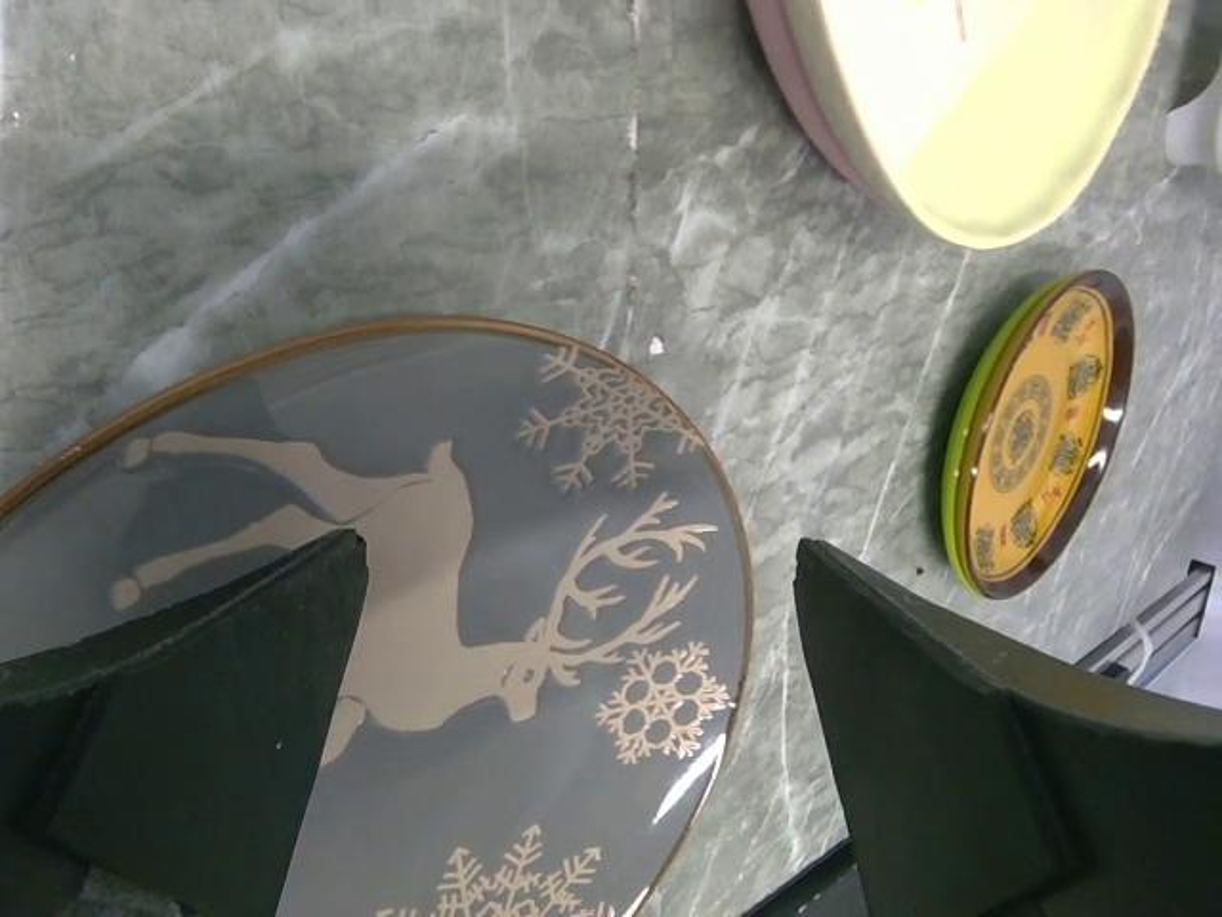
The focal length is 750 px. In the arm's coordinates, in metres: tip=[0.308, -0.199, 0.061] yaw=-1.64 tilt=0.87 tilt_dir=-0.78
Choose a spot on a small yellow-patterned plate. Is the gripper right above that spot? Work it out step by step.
Small yellow-patterned plate: at (1045, 425)
Spot straight below the gripper: (489, 505)
Error right in the picture ≈ 0.298 m
Error up in the picture ≈ -0.015 m (measured in the arm's xy plane; from this camera angle, the point appears above the landing spot)
Picture right, in the arm's axes = (cos(yaw), sin(yaw)) = (cos(-1.64), sin(-1.64)) = (-0.069, -0.998)
Picture up, in the arm's axes = (-sin(yaw), cos(yaw)) = (0.998, -0.069)
Move = error right · picture right + error up · picture up = 0.298 · (-0.069, -0.998) + (-0.015) · (0.998, -0.069) = (-0.036, -0.296) m
Target = tip + move = (0.308, -0.199) + (-0.036, -0.296) = (0.272, -0.495) m
Length of the move = √((-0.036)² + (-0.296)²) = 0.298 m
Lined up (within 0.02 m)? 0.298 ≥ 0.02, so no
